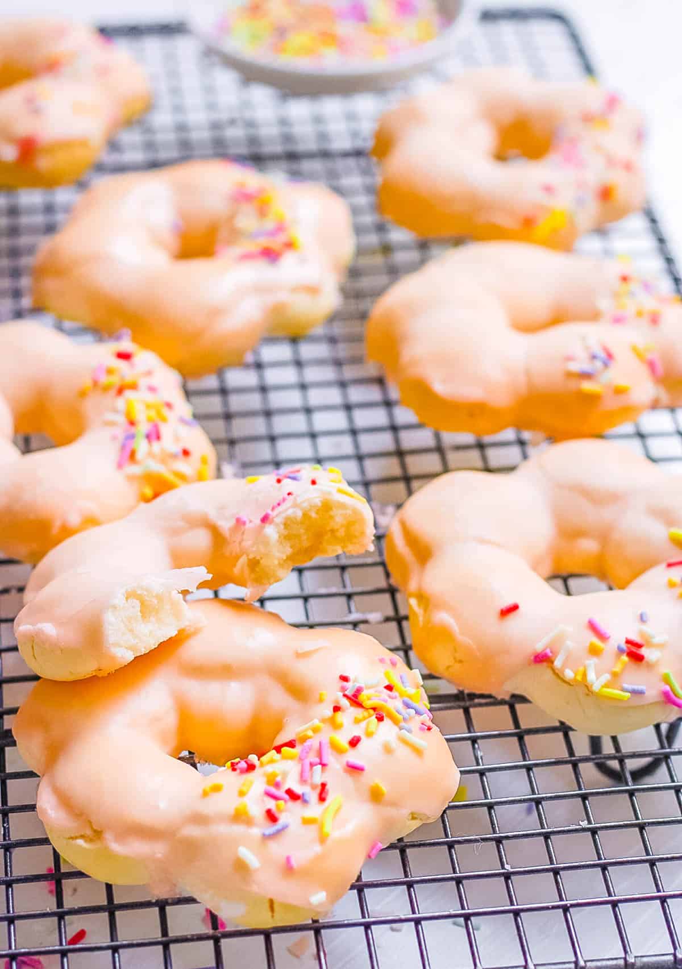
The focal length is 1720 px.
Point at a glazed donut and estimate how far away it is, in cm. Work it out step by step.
Location: (246, 805)
Edges: (41, 774), (448, 751)
Apparent size = √((448 − 41)² + (774 − 751)²) = 408 px
Physical size ≈ 8.2 cm
Distance from the camera = focal length × physical size / apparent size = 1720 × 8.2 / 408 = 34.6 cm
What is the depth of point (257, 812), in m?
0.336
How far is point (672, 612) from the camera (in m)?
0.372
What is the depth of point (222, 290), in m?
0.449
